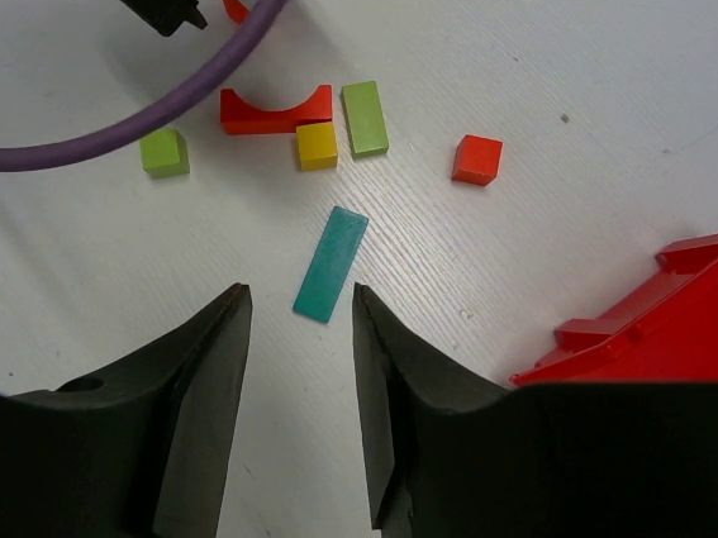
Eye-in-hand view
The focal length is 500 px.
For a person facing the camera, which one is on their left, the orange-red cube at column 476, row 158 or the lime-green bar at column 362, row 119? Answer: the orange-red cube
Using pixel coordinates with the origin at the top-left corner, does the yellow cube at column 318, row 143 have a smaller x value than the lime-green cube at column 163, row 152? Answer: no
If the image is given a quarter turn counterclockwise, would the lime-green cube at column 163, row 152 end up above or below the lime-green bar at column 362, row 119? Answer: below
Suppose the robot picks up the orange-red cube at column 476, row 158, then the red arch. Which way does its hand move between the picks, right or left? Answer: left
